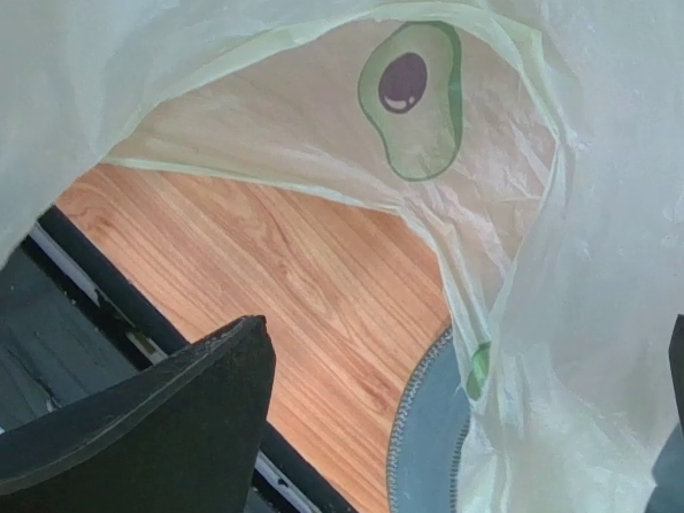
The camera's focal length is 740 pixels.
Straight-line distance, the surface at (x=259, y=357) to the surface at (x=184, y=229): 23.5 cm.
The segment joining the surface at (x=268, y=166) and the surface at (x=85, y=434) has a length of 23.7 cm.
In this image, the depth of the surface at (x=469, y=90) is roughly 27.2 cm.
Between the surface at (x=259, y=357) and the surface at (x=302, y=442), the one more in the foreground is the surface at (x=259, y=357).
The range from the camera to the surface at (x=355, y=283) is 32.6 cm.
